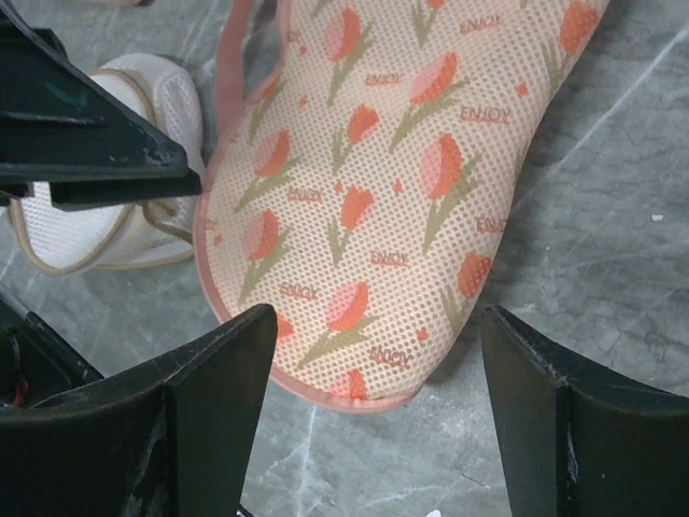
**Question:** Need depth of the spot at pixel x=254, y=168 from the camera.
A) 401 millimeters B) 283 millimeters
**Answer:** B)

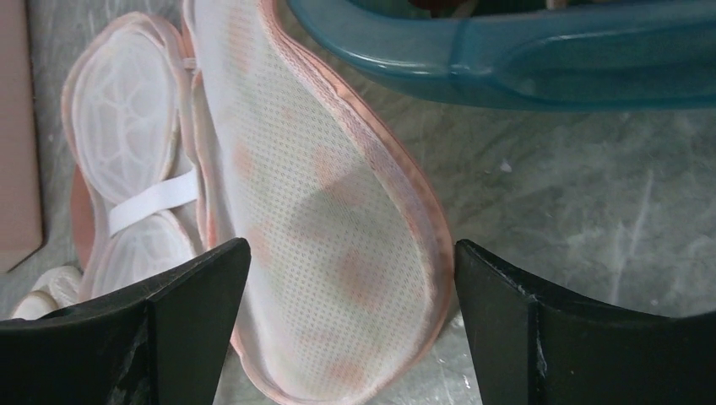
**Question:** Need depth of the spot at pixel x=296, y=199 from the camera.
A) 81 millimeters B) 41 millimeters C) 160 millimeters D) 314 millimeters
**Answer:** C)

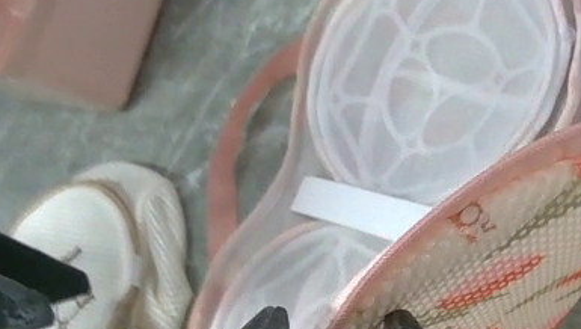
**Question:** Need depth of the spot at pixel x=14, y=254 from the camera.
A) 173 millimeters B) 1622 millimeters C) 769 millimeters D) 365 millimeters
**Answer:** D)

